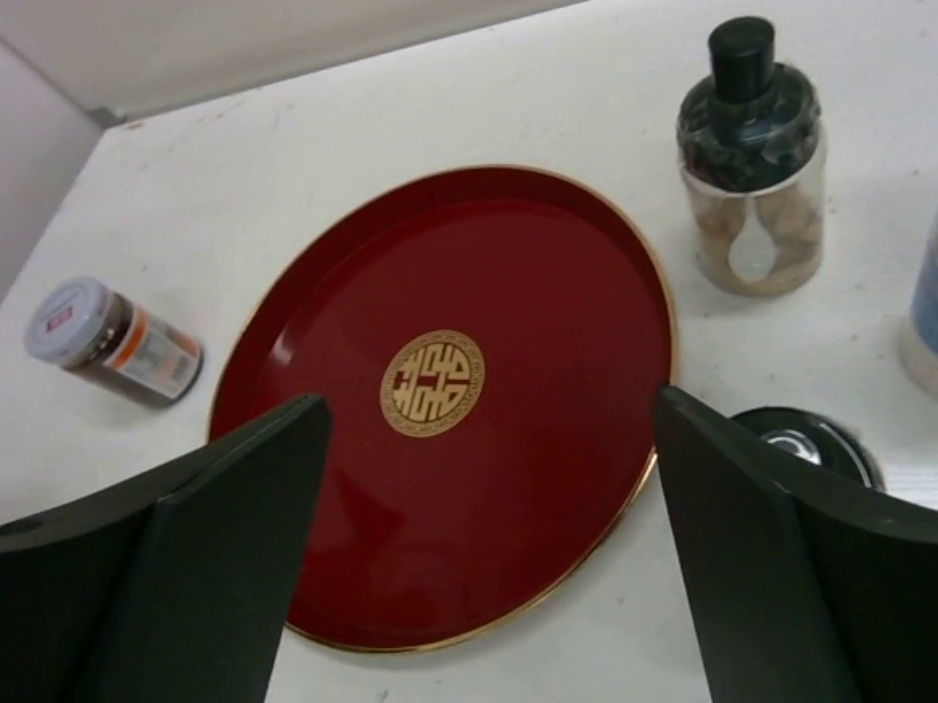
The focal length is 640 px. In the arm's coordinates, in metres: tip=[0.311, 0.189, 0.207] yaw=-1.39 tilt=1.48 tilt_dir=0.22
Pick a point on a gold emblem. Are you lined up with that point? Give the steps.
Gold emblem: at (433, 380)
Where the gripper would land if lowered vertically: (654, 572)
Offset right in the picture ≈ -0.116 m
Offset up in the picture ≈ 0.121 m
Picture right, in the arm's axes = (cos(yaw), sin(yaw)) = (cos(-1.39), sin(-1.39)) = (0.180, -0.984)
Picture up, in the arm's axes = (-sin(yaw), cos(yaw)) = (0.984, 0.180)
Move = offset right × picture right + offset up × picture up = -0.116 × (0.180, -0.984) + 0.121 × (0.984, 0.180) = (0.098, 0.136) m
Target = tip + move = (0.311, 0.189) + (0.098, 0.136) = (0.409, 0.325) m
Distance to move = √(0.098² + 0.136²) = 0.168 m
Lined up (within 0.02 m)? 0.168 ≥ 0.02, so no
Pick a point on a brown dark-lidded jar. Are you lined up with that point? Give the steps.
Brown dark-lidded jar: at (86, 328)
Where the gripper would land if lowered vertically: (654, 572)
Offset right in the picture ≈ -0.320 m
Offset up in the picture ≈ 0.155 m
Picture right, in the arm's axes = (cos(yaw), sin(yaw)) = (cos(-1.39), sin(-1.39)) = (0.180, -0.984)
Picture up, in the arm's axes = (-sin(yaw), cos(yaw)) = (0.984, 0.180)
Move = offset right × picture right + offset up × picture up = -0.320 × (0.180, -0.984) + 0.155 × (0.984, 0.180) = (0.095, 0.343) m
Target = tip + move = (0.311, 0.189) + (0.095, 0.343) = (0.406, 0.532) m
Distance to move = √(0.095² + 0.343²) = 0.356 m
Lined up (within 0.02 m)? 0.356 ≥ 0.02, so no
